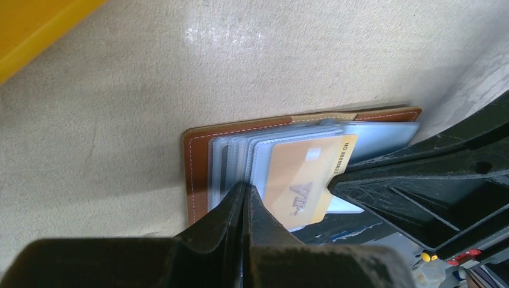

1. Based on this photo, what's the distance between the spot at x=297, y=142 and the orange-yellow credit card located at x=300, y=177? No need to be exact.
28 mm
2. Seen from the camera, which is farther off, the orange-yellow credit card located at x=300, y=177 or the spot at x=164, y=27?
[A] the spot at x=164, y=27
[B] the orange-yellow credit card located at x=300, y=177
[B] the orange-yellow credit card located at x=300, y=177
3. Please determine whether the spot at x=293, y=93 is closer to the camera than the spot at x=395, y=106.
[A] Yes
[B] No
[A] Yes
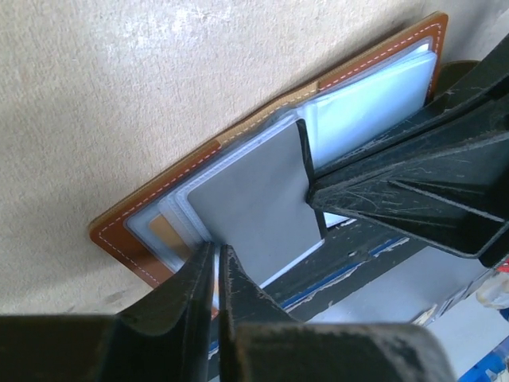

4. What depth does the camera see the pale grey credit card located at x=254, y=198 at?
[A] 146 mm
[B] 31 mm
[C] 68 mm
[A] 146 mm
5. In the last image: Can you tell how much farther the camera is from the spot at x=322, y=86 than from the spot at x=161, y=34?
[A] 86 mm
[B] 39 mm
[B] 39 mm
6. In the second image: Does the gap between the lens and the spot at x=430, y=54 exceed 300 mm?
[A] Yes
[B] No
[B] No
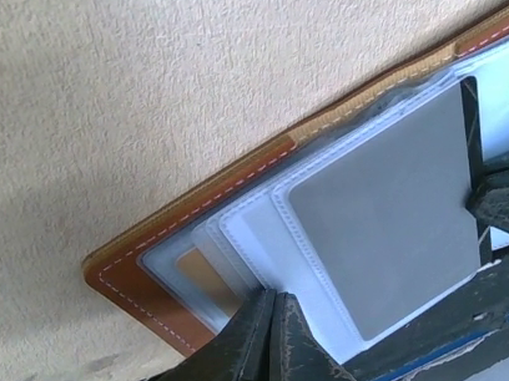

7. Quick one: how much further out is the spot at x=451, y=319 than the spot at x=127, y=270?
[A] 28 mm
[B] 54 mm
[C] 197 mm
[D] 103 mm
[D] 103 mm
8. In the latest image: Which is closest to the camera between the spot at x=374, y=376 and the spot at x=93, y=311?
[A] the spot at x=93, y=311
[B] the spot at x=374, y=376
[A] the spot at x=93, y=311
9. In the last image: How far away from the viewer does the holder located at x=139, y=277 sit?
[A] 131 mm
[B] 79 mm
[A] 131 mm
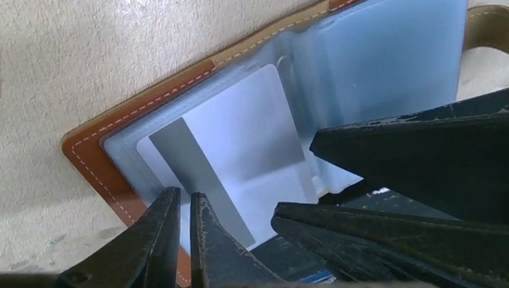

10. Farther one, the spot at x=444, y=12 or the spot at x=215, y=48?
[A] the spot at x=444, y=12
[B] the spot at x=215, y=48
[A] the spot at x=444, y=12
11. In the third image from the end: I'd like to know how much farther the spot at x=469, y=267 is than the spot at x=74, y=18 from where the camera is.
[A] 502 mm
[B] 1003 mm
[A] 502 mm
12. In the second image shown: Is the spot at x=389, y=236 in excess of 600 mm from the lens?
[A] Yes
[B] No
[B] No
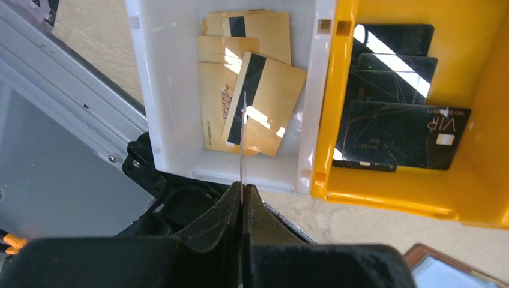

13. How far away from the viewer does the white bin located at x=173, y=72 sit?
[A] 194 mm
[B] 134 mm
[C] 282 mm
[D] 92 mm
[A] 194 mm
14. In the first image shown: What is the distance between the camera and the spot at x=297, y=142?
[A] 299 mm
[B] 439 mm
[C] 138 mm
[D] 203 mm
[C] 138 mm
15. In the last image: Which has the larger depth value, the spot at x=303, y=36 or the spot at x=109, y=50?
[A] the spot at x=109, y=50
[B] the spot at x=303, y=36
[A] the spot at x=109, y=50
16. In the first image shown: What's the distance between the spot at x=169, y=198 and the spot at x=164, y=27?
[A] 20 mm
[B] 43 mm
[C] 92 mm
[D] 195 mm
[C] 92 mm
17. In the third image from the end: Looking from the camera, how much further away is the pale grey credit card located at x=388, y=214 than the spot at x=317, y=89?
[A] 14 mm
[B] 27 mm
[B] 27 mm
